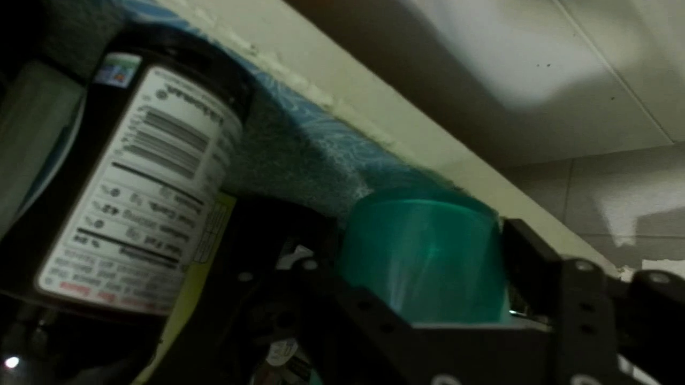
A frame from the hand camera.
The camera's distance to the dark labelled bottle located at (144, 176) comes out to 99 millimeters.
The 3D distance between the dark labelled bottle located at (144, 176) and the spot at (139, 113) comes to 17 millimeters.
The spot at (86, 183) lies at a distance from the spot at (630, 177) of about 379 millimeters.
